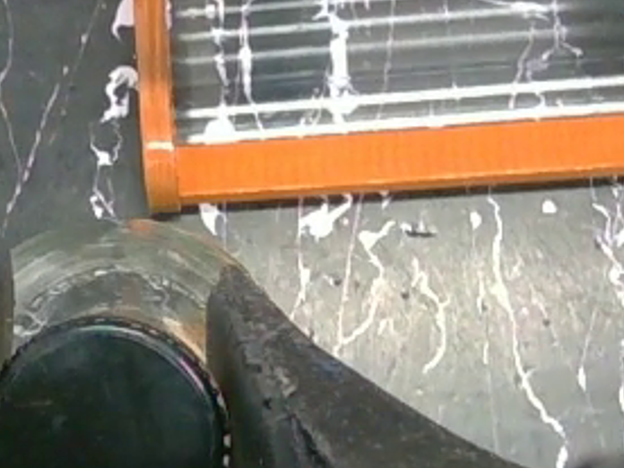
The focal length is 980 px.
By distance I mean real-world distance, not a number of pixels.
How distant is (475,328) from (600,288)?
1.83 inches

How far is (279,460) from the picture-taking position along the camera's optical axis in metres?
0.087

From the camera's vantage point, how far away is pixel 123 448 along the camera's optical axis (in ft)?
0.356

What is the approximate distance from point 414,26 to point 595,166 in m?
0.084

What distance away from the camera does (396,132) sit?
35.6 centimetres

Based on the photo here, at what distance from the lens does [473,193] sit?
377 mm

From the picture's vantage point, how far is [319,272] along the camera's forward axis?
367 millimetres

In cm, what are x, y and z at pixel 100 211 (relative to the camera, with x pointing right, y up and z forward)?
(-8.0, 0.8, 36.1)

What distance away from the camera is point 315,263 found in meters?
0.367

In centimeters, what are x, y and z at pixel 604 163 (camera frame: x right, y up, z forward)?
(9.8, 2.5, 35.8)

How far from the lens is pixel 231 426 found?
0.119 meters

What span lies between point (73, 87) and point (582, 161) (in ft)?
0.608

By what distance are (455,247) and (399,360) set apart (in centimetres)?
4.6

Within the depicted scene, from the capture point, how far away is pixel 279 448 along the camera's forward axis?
3.44 inches

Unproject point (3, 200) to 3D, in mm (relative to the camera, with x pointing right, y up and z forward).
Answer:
(-117, 12, 359)

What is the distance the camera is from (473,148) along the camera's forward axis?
35.5cm

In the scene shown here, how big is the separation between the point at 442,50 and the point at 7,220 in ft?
0.580
